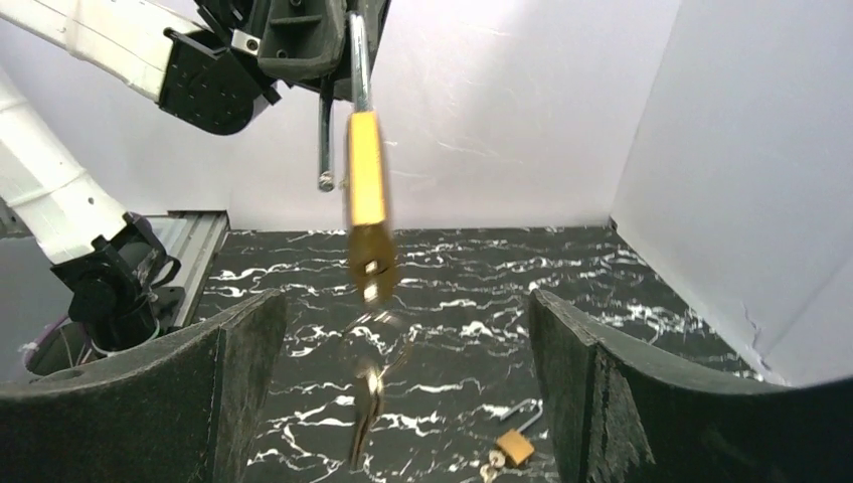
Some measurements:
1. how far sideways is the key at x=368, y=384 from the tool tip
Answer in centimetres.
5.5 centimetres to the left
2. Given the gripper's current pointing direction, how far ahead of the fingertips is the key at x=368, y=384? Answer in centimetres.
11.0 centimetres
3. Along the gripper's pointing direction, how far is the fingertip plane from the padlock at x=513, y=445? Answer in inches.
1.5 inches
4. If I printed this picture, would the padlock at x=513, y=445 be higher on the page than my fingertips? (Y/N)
N
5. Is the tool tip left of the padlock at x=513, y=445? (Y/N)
Y
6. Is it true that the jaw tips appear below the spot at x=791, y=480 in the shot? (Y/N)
N
